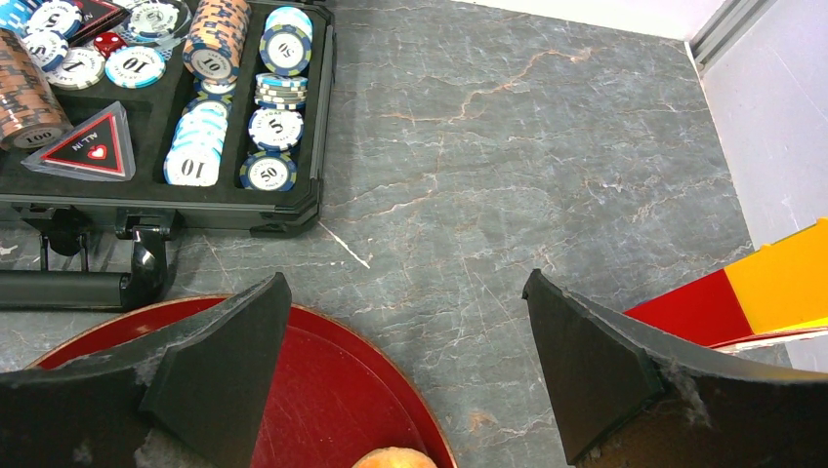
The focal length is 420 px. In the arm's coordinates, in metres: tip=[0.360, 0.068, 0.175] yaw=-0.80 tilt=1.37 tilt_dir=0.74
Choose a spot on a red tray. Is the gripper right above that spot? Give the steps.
Red tray: pixel (346, 409)
Spot straight below the gripper: (381, 360)
Offset right in the picture: about -0.021 m
Offset up in the picture: about -0.029 m
Picture right, in the arm's axes = (cos(yaw), sin(yaw)) = (cos(-0.80), sin(-0.80)) = (0.697, -0.717)
Picture up, in the arm's axes = (-sin(yaw), cos(yaw)) = (0.717, 0.697)
Move = offset right * picture right + offset up * picture up = -0.021 * (0.697, -0.717) + (-0.029) * (0.717, 0.697) = (-0.035, -0.005) m
Goal = tip + move = (0.360, 0.068) + (-0.035, -0.005) = (0.325, 0.063) m
Length of the move = sqrt((-0.035)^2 + (-0.005)^2) = 0.035 m
Lined up (within 0.02 m)? 0.035 >= 0.02, so no
